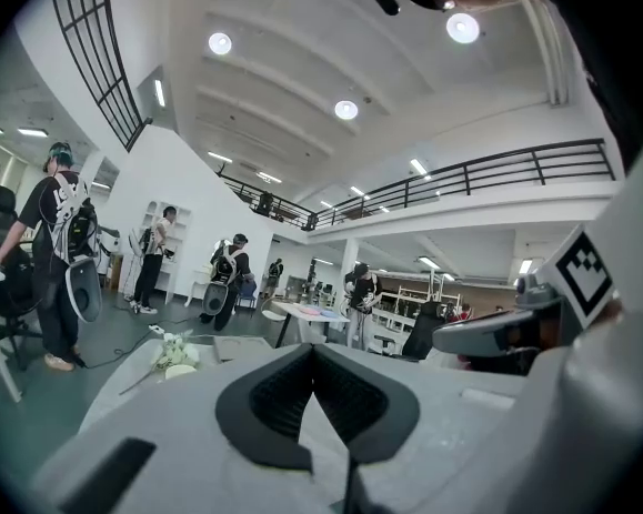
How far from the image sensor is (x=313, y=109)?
14.338 feet

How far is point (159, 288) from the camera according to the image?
256.5cm

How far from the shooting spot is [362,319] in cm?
238.7

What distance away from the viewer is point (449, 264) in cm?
471.5

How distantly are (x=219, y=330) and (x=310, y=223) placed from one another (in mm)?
5182

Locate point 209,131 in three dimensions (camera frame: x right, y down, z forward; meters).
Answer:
(-4.434, -5.152, 5.025)

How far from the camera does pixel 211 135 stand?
5.25 metres

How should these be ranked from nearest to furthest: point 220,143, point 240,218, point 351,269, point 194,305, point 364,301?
point 364,301 → point 194,305 → point 240,218 → point 351,269 → point 220,143

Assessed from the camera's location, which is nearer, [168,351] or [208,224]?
[168,351]

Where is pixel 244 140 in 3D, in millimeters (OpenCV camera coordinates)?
(-3063, -4825, 5684)

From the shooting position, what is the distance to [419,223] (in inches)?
115.32

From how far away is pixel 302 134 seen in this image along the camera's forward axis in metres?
5.28

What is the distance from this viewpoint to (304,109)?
440.2 centimetres

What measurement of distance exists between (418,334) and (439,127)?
4889mm

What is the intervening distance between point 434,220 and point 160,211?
5.24m

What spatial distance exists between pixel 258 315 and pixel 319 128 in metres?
6.25

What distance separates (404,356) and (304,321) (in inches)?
36.03

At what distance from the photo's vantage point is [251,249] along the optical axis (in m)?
3.83

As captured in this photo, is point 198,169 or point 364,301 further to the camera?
point 198,169

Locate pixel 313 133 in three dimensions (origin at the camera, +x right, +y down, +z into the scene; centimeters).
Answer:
(-23.0, -450.9, 534.6)

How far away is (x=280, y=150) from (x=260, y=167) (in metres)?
1.66

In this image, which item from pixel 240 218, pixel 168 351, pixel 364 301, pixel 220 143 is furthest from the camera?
pixel 220 143

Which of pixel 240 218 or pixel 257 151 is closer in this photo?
pixel 240 218
